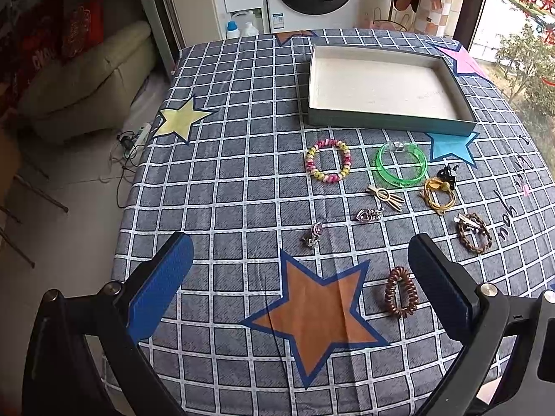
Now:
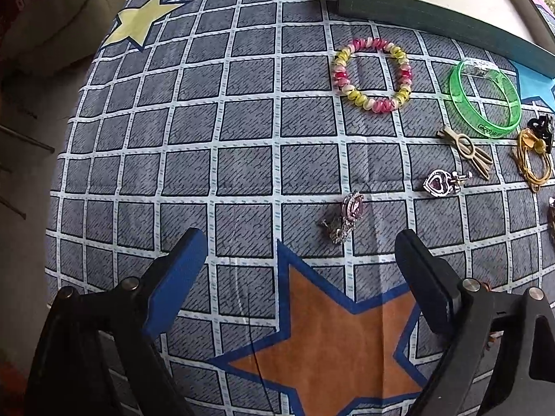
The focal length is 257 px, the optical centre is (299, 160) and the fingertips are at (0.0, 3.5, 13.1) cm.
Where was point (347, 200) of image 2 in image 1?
[314, 227]
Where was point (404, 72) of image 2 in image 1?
[346, 158]
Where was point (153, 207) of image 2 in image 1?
[208, 236]
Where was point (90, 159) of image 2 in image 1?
[157, 210]
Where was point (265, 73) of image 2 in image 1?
[269, 164]
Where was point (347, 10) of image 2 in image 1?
[314, 122]
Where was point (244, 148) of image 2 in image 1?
[260, 204]
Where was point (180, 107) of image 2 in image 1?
[221, 183]
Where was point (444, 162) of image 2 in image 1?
[369, 204]
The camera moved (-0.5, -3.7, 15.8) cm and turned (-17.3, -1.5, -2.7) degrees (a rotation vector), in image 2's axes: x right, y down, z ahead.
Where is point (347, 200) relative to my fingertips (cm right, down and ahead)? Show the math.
Match in image 1: (314, 227)
Lens distortion: small
With the camera's turn undone = (314, 227) rotated by (17.3, 1.5, 2.7) degrees = (319, 149)
Disparity in y = 149 - 200 = -51 px
Pixels from centre = 149 - 160 = -11 px
Depth = (focal length * move down - pixels from centre * move ahead) / disparity = (257 * (-3.7) - (-11) * 15.8) / (-51) = (-950.9 - (-173.8)) / (-51) = -777.1 / (-51) = 15.2 cm
Right of the camera = (x - centre x) * depth / focal length = (347 - 299) * 15.2 / 257 = 2.8 cm
Down from the camera = (y - centre y) * depth / focal length = (200 - 160) * 15.2 / 257 = 2.4 cm
From the fingertips = (right, down, depth) - fingertips = (2.8, 2.4, 15.2) - (0.0, 3.5, 13.1) = (2.8, -1.1, 2.1) cm
Between the fingers? no
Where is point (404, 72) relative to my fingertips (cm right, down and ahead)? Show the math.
Match in image 1: (346, 158)
Lens distortion: too large to triangulate
Depth by eye ≈ 18.2 cm
Right of the camera ≈ 8.3 cm
Down from the camera ≈ -6.9 cm
From the fingertips = (right, down, depth) - fingertips = (8.3, -6.9, 18.2) - (0.0, 3.5, 13.1) = (8.3, -10.4, 5.1) cm
Between the fingers? no
